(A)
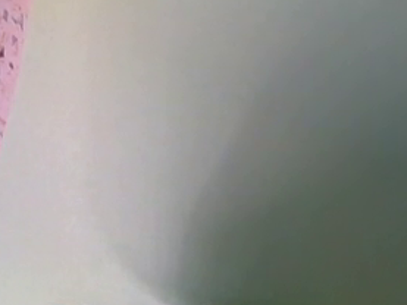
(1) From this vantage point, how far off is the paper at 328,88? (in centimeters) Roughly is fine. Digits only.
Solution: 7
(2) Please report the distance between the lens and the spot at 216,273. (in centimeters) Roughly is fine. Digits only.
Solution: 9
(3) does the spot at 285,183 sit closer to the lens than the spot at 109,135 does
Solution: yes
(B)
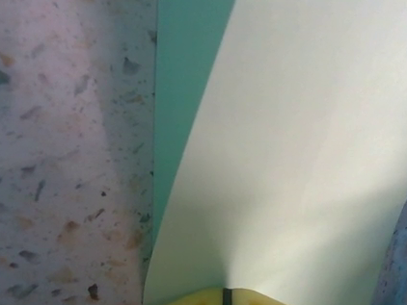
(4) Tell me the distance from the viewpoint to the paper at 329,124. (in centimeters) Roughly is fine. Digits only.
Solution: 10
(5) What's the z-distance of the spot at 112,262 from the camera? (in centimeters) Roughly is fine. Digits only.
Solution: 7
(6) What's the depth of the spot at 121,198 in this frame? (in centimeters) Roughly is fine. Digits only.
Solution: 7
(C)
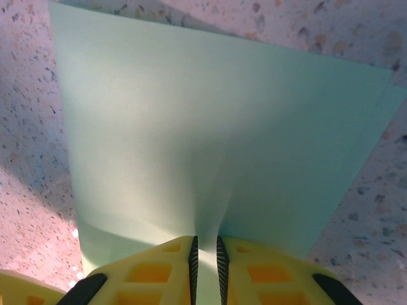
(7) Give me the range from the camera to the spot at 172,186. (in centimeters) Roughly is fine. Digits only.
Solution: 9
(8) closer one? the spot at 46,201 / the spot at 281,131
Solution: spot at 281,131
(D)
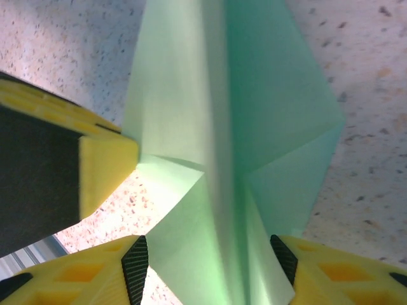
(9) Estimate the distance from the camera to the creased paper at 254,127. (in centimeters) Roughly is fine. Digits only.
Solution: 11
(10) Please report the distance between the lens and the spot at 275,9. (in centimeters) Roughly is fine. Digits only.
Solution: 10
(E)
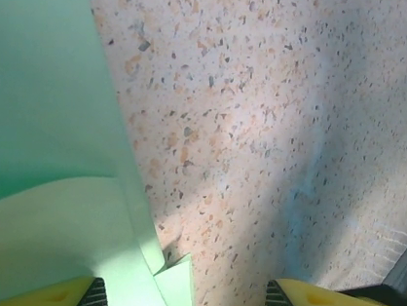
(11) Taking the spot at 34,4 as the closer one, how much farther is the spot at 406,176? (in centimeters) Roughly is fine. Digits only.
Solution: 25
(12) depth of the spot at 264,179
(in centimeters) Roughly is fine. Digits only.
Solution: 14
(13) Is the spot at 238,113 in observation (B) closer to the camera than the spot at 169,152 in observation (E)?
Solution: yes
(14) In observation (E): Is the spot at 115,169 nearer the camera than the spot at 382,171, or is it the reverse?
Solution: spot at 115,169
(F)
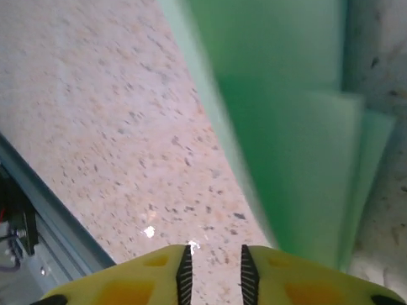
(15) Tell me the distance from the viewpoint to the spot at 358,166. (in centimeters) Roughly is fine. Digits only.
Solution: 9
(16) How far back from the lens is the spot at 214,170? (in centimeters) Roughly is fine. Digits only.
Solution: 14
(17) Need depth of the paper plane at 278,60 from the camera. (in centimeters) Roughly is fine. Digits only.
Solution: 10
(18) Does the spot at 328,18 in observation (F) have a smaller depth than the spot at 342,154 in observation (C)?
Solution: no
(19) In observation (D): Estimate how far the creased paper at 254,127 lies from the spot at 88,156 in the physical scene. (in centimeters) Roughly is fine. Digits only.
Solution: 7
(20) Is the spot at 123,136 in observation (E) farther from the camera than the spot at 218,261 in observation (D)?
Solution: no
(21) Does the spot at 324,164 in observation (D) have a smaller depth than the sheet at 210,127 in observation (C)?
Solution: no
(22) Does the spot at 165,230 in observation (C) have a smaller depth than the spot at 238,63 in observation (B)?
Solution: no
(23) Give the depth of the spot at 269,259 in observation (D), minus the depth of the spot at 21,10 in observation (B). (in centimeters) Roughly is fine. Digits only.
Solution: 4
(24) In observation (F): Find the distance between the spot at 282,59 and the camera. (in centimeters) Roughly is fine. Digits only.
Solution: 10
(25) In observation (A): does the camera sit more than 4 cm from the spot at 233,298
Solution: yes
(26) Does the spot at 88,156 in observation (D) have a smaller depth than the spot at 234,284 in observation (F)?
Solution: yes
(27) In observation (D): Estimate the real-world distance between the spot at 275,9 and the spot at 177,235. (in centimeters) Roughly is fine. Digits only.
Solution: 11
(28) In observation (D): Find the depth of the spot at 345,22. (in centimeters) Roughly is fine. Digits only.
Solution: 9
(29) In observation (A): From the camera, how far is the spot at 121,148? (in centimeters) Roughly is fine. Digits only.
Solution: 10
